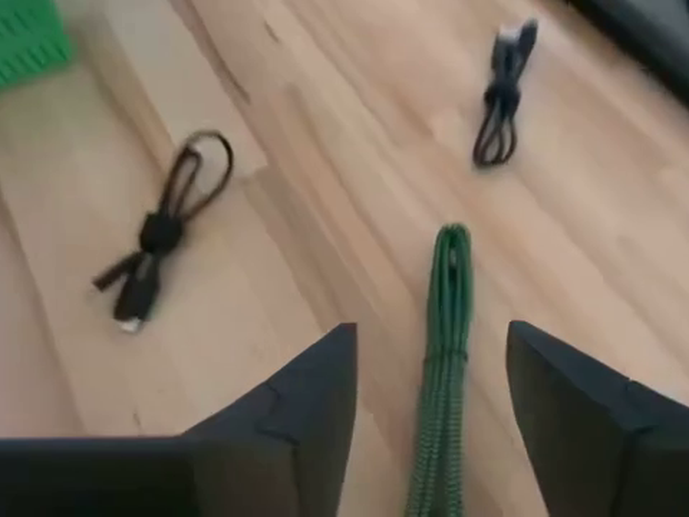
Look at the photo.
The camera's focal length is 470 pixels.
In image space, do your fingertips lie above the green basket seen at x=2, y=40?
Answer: no
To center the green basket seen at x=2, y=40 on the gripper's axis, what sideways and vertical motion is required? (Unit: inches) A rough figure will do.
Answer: left: 9 and up: 3
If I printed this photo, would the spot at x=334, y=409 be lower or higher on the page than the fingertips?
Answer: lower
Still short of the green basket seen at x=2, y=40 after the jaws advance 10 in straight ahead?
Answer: no
